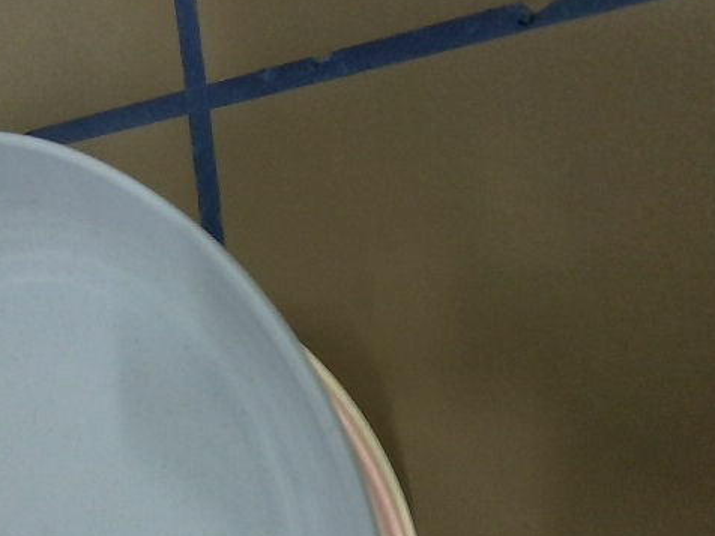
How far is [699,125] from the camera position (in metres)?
0.212

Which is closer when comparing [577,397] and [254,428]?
[254,428]

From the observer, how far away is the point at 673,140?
0.704 feet

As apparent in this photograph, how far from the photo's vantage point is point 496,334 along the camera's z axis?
0.233 metres

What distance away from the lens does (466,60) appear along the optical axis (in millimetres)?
236

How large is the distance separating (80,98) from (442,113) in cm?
15.8

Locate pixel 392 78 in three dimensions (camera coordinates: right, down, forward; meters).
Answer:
(0.012, -0.066, 0.244)

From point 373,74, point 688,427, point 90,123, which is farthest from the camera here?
point 90,123

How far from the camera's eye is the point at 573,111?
224mm

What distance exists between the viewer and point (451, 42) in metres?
0.237

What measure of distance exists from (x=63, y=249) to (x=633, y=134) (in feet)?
0.560

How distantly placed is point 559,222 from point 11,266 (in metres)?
0.165

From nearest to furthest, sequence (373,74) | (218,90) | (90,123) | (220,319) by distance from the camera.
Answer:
(220,319), (373,74), (218,90), (90,123)

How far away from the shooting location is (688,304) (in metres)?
0.214

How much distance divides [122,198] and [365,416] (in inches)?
4.81

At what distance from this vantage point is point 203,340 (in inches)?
6.84

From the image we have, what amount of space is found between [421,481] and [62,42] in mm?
234

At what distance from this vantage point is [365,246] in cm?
24.9

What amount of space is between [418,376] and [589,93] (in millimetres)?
108

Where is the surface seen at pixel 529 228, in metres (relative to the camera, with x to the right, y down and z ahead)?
(0.056, -0.013, 0.230)

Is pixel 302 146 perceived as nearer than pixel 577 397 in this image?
No

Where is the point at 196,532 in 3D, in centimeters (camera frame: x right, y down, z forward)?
(-4.2, 6.8, 17.7)

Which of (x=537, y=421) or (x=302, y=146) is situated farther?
(x=302, y=146)
